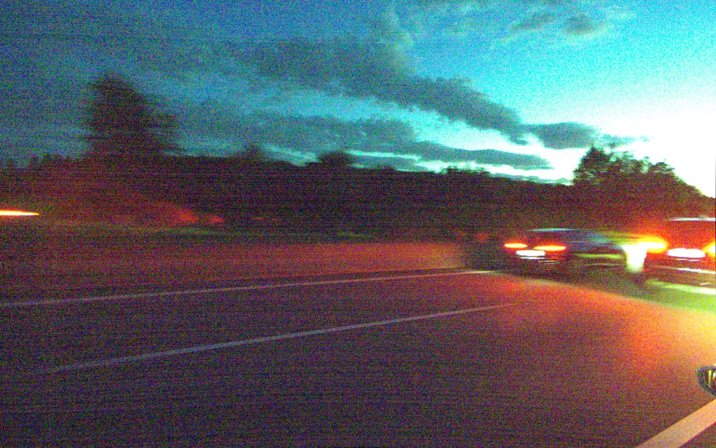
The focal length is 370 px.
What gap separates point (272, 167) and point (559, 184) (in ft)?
197

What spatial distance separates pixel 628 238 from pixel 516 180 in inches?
2889

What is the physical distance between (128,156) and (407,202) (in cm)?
3505

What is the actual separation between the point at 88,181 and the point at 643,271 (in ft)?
176

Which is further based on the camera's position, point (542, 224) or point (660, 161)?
point (660, 161)

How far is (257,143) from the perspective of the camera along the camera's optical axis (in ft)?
145

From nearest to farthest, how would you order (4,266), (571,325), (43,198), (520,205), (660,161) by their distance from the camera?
(571,325) < (4,266) < (43,198) < (520,205) < (660,161)

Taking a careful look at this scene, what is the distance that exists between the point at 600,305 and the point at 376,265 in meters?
5.88

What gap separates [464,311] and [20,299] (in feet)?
25.5

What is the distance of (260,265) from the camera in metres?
9.47

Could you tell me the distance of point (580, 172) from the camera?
70.9 metres

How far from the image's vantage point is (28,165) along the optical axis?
5903cm

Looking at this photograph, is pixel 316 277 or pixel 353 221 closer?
pixel 316 277

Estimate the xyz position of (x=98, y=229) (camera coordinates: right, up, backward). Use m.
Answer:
(-17.65, -0.19, -24.73)

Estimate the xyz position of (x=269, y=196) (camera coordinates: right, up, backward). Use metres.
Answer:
(-11.52, 3.60, -46.16)

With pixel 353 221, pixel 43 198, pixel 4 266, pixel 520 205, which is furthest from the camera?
pixel 520 205

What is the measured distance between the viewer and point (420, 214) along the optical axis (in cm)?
4740

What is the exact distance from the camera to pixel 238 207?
43.8 metres

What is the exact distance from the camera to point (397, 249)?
11.8m

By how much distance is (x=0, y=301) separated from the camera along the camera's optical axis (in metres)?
6.23

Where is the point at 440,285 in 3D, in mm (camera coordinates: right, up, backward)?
(1956, -1379, -8996)

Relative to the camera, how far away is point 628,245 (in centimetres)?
616

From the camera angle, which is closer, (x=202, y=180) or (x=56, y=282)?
(x=56, y=282)
